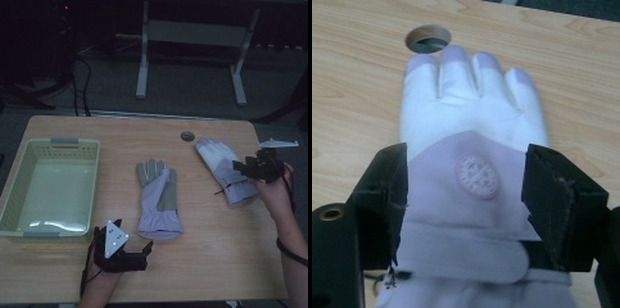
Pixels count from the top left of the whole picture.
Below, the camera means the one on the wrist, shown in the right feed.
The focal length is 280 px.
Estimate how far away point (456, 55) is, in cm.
23.6
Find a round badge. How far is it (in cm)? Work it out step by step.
Pixel: (475, 175)
Edges: (457, 166), (498, 186)
Size in pixels = √((498 − 457)² + (186 − 166)²) = 46 px
Physical size ≈ 2.7 cm
Distance = focal length × physical size / size in pixels = 280 × 2.7 / 46 = 16.4 cm
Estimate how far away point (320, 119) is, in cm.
25.2
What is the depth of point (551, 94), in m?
0.245
